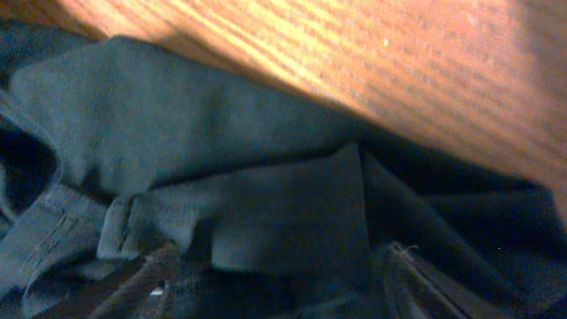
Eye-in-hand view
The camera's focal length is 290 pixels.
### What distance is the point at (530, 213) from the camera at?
Somewhere near 99 millimetres.

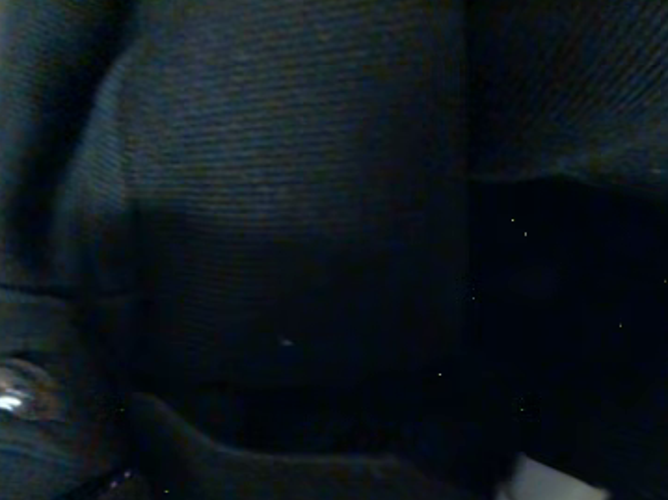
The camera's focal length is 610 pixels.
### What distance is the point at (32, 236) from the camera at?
Somewhere near 114 millimetres.

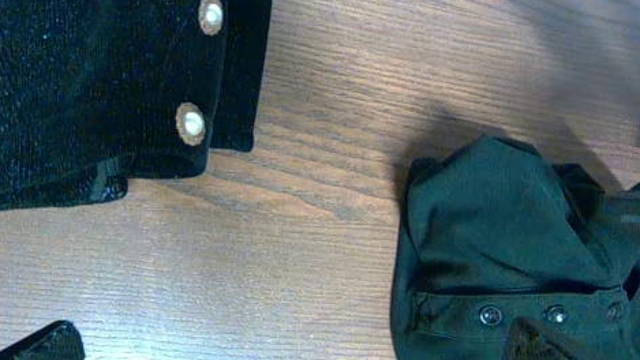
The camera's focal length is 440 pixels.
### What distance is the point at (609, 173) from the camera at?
Somewhere near 408 millimetres.

